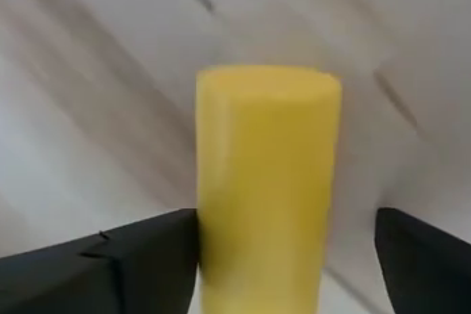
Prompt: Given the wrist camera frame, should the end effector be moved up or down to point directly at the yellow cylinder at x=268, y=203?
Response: up

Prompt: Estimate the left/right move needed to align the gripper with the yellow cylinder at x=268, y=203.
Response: 0.006 m left

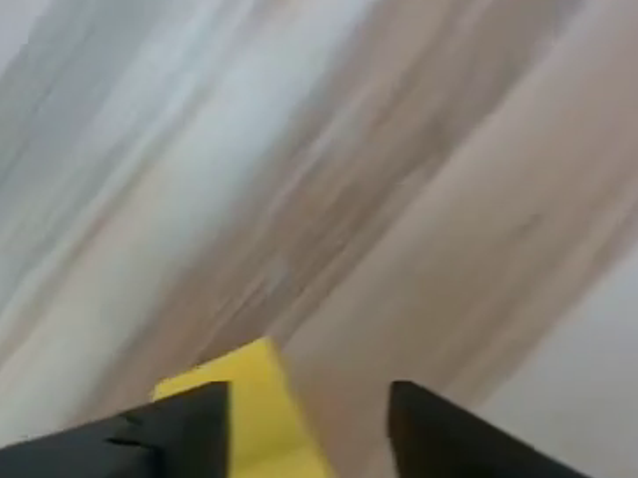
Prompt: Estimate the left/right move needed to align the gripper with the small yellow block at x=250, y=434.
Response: 0.012 m left

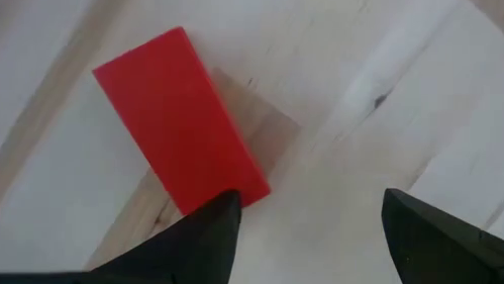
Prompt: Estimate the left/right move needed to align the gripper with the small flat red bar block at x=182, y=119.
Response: 0.038 m left

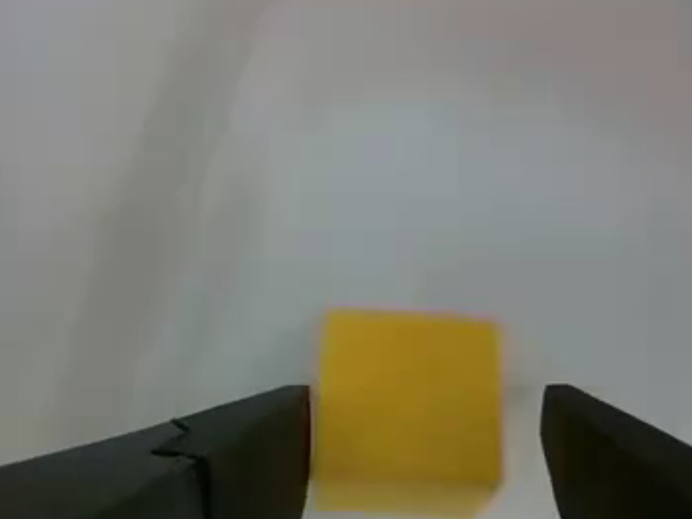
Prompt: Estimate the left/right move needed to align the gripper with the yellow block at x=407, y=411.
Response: 0.004 m left

